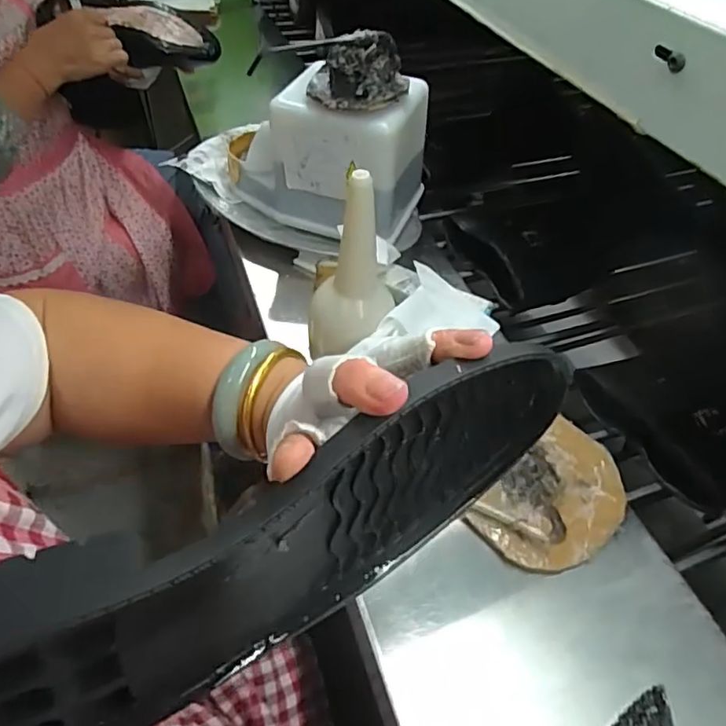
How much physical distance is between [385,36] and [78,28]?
0.450m

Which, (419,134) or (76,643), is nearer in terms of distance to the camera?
(76,643)

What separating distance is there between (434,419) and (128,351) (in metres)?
0.215

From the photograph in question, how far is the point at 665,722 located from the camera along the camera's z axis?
0.739ft

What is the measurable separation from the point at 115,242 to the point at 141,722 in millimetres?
906

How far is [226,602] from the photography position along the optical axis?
200 mm

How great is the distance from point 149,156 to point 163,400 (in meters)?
0.847

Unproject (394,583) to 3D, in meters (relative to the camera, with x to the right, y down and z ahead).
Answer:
(0.052, 0.355, 1.028)

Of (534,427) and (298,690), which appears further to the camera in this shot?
(298,690)

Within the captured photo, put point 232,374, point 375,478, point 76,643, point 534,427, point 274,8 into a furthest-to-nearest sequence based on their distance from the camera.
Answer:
point 274,8
point 232,374
point 534,427
point 375,478
point 76,643

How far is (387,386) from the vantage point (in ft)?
0.645

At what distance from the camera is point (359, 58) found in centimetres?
54.2

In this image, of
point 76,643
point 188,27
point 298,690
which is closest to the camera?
point 76,643

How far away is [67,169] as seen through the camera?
909 millimetres

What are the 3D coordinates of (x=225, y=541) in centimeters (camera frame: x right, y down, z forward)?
(-4.0, 5.1, 18.0)

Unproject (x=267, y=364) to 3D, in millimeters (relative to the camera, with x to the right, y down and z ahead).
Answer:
(-54, -2, 333)

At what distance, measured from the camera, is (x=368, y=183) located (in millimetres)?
467

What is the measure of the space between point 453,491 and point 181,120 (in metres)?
1.115

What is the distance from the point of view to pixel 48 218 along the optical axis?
89.6cm

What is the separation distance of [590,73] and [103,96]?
0.971 meters

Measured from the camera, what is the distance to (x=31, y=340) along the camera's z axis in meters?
0.341

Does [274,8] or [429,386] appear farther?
[274,8]

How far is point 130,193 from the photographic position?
99.2cm
